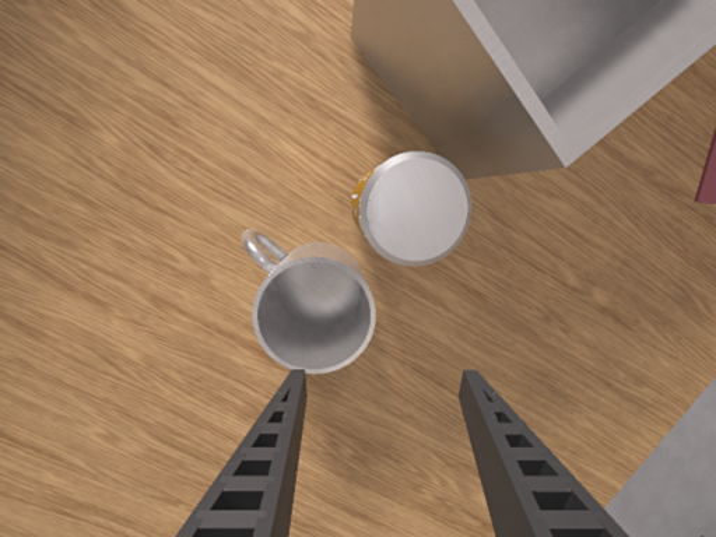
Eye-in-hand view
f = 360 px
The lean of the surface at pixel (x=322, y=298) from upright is 90°.
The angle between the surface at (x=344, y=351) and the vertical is 1°.
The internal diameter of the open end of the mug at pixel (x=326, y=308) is 7.9 centimetres.
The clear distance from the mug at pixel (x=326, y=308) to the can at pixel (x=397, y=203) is 2.1 centimetres.
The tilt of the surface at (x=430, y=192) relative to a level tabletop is 0°.
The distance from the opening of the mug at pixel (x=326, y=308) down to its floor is 8.2 centimetres.
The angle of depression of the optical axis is 78°.
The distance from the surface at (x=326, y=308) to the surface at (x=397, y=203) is 16.1 centimetres.
